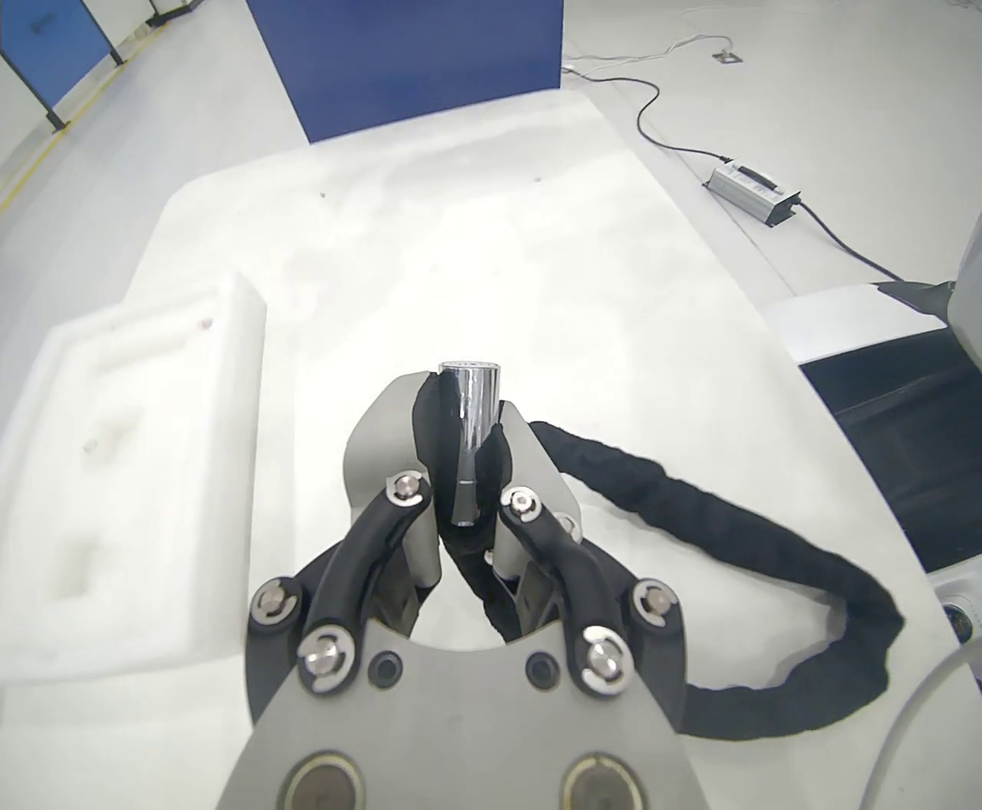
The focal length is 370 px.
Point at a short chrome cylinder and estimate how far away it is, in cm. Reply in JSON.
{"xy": [477, 415], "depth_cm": 11.5}
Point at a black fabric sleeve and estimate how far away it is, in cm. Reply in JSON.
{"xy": [767, 552], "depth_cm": 19.5}
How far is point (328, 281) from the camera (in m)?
0.361
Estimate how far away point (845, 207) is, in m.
1.150
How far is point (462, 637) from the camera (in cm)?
20.3
